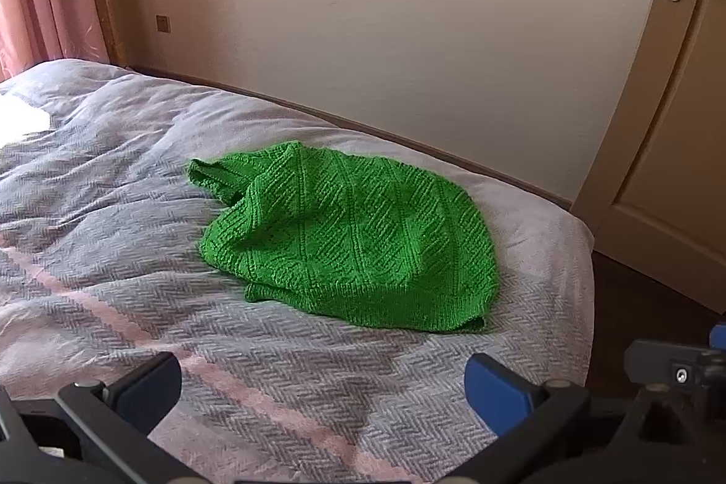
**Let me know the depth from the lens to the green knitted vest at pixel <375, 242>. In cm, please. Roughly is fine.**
About 63 cm.

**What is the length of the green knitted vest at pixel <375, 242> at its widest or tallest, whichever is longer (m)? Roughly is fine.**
About 0.39 m.

